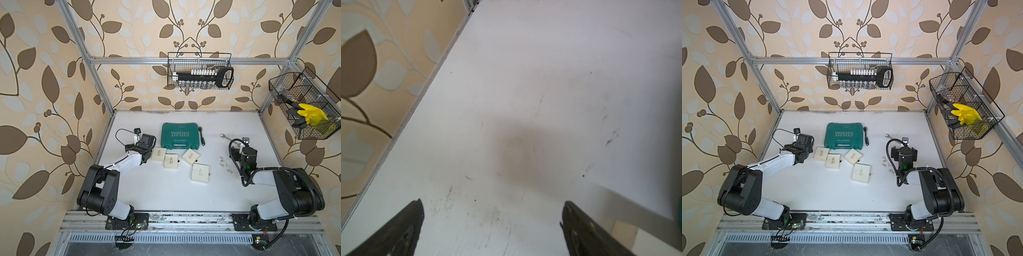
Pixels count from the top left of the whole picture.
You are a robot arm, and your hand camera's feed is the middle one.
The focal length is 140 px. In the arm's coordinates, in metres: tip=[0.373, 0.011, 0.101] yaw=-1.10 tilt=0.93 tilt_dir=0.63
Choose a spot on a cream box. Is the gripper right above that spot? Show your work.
Cream box: at (650, 241)
Going straight down, the gripper lands at: (507, 203)
Gap right in the image ~ 0.112 m
Gap up in the image ~ -0.023 m
Image right, in the arm's axes = (cos(yaw), sin(yaw)) = (cos(-1.10), sin(-1.10)) = (0.454, -0.891)
Image up, in the arm's axes = (-sin(yaw), cos(yaw)) = (0.891, 0.454)
Move = gap right * image right + gap up * image up = 0.112 * (0.454, -0.891) + (-0.023) * (0.891, 0.454) = (0.030, -0.110) m
New position = tip + move = (0.373, 0.011) + (0.030, -0.110) = (0.403, -0.099) m
Length of the move = sqrt(0.030**2 + (-0.110)**2) = 0.114 m
Lined up (within 0.02 m)? 0.114 >= 0.02, so no
